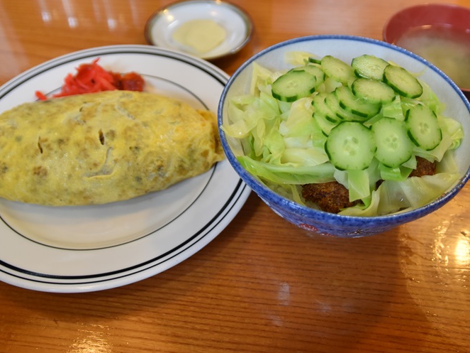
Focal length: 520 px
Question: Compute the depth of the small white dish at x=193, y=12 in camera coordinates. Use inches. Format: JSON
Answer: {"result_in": 22.4}

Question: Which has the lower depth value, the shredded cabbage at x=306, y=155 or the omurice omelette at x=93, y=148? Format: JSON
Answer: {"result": "shredded cabbage"}

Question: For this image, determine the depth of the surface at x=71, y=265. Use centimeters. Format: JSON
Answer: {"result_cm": 33.9}

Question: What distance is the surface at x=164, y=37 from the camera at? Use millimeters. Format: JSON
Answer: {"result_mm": 538}

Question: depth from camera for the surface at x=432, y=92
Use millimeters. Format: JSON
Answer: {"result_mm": 342}

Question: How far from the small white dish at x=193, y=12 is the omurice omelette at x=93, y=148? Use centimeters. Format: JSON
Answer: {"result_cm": 24.3}

